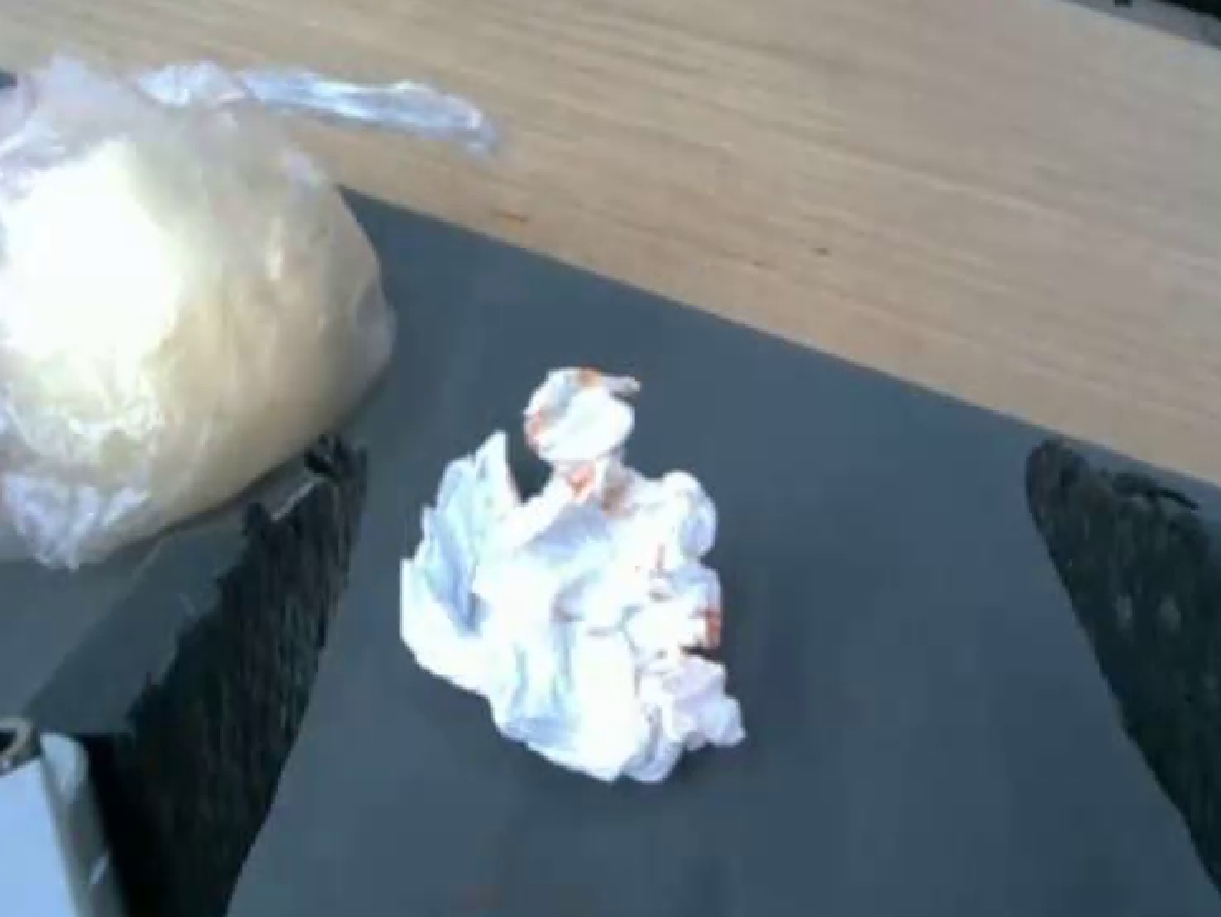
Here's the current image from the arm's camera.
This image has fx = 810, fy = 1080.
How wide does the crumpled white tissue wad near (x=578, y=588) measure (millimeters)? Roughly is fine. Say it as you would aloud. Sixty-seven millimetres
